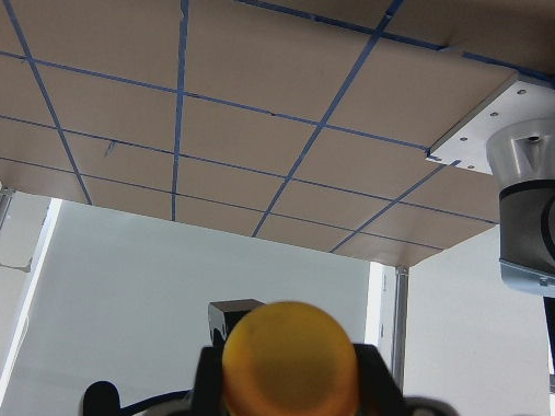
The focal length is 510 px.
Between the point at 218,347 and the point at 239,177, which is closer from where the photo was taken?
the point at 218,347

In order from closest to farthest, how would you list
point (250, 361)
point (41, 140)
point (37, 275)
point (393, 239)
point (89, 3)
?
point (250, 361), point (89, 3), point (41, 140), point (393, 239), point (37, 275)

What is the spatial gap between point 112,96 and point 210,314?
0.668m

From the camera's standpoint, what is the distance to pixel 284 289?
92.08 inches

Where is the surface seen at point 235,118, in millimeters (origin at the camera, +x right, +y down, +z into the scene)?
(-71, -153, 866)

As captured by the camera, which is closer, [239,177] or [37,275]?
[239,177]

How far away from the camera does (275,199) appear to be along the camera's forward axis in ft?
3.929

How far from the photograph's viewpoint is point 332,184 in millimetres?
1072

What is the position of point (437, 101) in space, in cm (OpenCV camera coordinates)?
(23.0, -15.4, 74.4)

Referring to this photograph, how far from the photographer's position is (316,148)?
927mm

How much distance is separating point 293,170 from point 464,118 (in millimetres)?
363

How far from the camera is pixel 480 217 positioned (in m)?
1.130

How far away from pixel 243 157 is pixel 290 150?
0.106m

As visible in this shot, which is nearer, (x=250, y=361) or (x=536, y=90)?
(x=250, y=361)

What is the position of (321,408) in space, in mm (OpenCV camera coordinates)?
(11, 53, 136)

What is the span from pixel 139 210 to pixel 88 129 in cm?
46.7

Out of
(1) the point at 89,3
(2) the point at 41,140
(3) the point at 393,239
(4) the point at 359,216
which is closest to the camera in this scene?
(1) the point at 89,3

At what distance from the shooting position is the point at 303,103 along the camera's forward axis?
0.795 m

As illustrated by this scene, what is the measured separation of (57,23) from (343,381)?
0.698 meters

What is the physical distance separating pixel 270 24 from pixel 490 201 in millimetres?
640

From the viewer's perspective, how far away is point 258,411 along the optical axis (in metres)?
0.136

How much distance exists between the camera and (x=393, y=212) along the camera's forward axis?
1.172m

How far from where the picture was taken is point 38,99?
88.8cm
